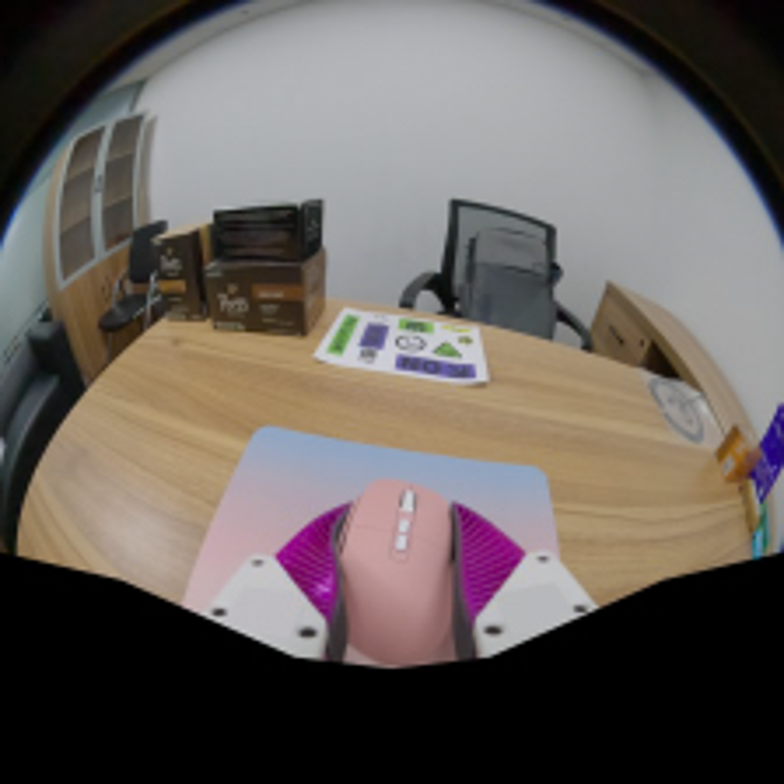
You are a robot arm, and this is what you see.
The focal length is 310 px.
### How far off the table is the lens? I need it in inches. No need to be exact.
about 8 inches

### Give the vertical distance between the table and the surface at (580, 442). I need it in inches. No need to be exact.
about 0 inches

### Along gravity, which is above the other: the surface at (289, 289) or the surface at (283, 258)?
the surface at (283, 258)

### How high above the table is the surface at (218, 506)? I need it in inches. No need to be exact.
about 0 inches

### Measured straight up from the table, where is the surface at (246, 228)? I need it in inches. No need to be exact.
about 6 inches

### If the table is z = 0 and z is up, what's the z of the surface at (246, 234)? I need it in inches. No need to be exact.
about 5 inches

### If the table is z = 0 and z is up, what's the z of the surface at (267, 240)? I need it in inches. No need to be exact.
about 5 inches

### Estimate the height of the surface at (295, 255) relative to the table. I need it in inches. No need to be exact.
about 4 inches

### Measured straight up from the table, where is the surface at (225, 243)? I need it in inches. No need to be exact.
about 5 inches

